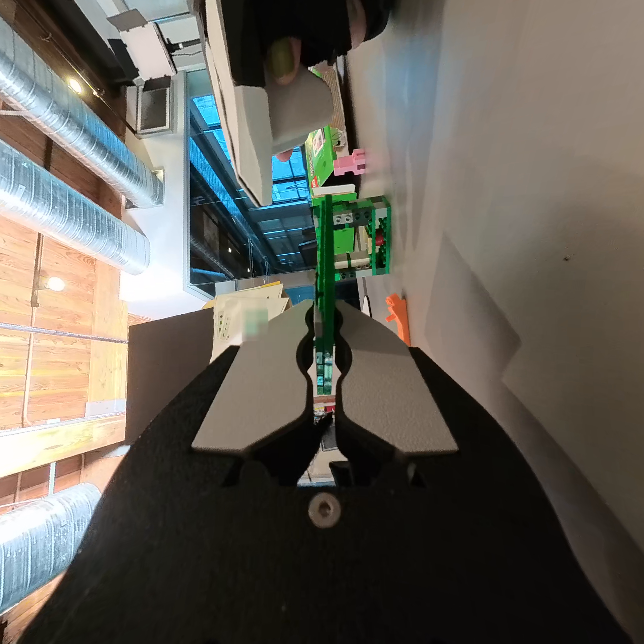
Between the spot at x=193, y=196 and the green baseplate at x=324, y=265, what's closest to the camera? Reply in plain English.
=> Pretty sure it's the green baseplate at x=324, y=265.
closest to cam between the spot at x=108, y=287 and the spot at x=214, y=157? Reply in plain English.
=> The nearer one is the spot at x=108, y=287.
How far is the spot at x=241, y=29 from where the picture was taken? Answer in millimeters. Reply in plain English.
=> Looks like 114 millimetres.
